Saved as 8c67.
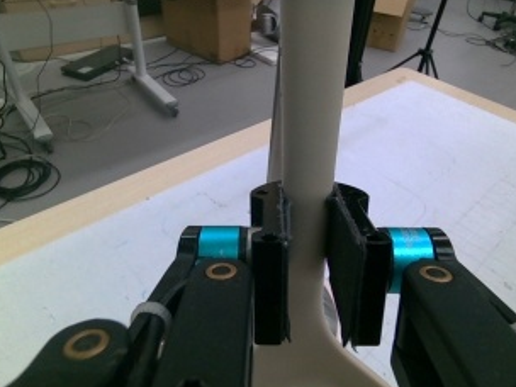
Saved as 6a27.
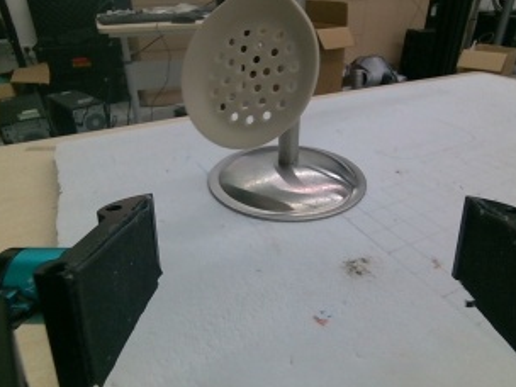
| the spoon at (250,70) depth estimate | 29.2 centimeters. |
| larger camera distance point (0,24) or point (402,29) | Point (402,29). |
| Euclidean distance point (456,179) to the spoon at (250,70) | 22.2 centimeters. |
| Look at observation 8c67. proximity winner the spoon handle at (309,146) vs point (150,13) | The spoon handle at (309,146). |
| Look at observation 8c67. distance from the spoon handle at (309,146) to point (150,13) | 274.3 centimeters. |
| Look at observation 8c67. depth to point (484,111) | 66.0 centimeters. |
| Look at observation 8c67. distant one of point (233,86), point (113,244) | Point (233,86). |
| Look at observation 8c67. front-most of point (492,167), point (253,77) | Point (492,167). |
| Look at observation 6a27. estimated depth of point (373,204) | 31.5 centimeters. |
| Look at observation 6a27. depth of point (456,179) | 35.0 centimeters. |
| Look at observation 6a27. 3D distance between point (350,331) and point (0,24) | 315.3 centimeters. |
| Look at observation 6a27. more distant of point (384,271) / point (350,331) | Point (384,271). |
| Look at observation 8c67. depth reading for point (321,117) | 8.7 centimeters. |
